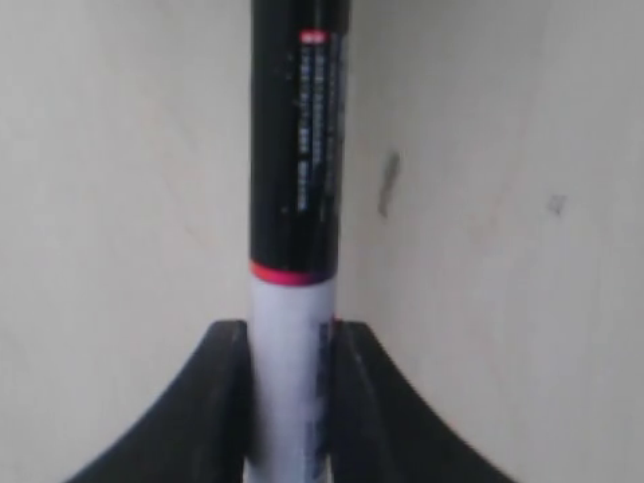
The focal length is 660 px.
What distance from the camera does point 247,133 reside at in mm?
134

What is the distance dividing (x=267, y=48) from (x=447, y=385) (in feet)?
0.316

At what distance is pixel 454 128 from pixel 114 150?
0.072 metres

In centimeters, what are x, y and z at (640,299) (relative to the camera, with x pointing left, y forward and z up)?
(-6.3, 13.7, -1.1)

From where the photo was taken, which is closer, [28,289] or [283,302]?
[283,302]

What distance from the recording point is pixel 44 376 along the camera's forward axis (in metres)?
0.173

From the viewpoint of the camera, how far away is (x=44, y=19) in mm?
130

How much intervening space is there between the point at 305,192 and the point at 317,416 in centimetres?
3.6

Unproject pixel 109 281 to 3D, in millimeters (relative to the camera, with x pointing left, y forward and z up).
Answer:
(51, 157, -9)

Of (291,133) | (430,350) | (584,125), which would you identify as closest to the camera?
(291,133)

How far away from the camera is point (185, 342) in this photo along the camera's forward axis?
16.1 centimetres

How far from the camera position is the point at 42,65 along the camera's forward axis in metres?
0.135

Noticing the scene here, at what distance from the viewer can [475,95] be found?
0.406ft

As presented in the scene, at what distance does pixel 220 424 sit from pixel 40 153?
90 millimetres

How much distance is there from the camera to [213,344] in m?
0.105

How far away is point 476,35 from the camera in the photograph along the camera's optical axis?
4.68 inches

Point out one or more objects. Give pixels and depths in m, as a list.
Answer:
- table [388, 179]: 0.134 m
- marker [302, 132]: 0.085 m
